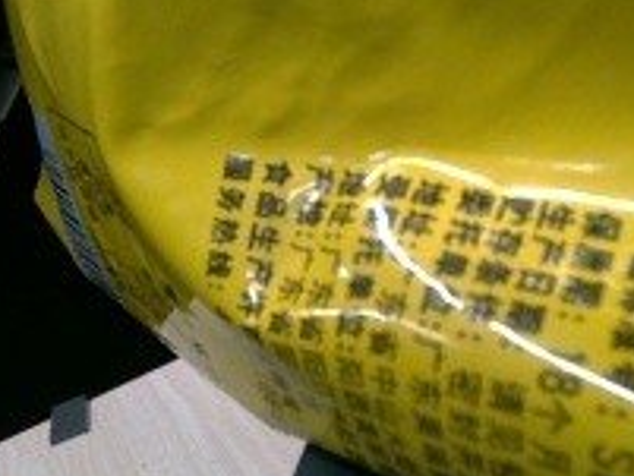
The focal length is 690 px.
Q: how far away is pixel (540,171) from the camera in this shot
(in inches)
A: Close to 2.2 inches.
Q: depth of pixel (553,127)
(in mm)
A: About 56 millimetres from the camera.
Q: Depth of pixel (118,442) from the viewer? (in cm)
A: Its depth is about 36.8 centimetres.
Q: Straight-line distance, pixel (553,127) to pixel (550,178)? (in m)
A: Approximately 0.004 metres.
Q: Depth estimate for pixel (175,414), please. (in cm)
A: Somewhere near 38.0 centimetres.
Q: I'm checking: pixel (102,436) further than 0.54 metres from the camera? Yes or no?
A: no
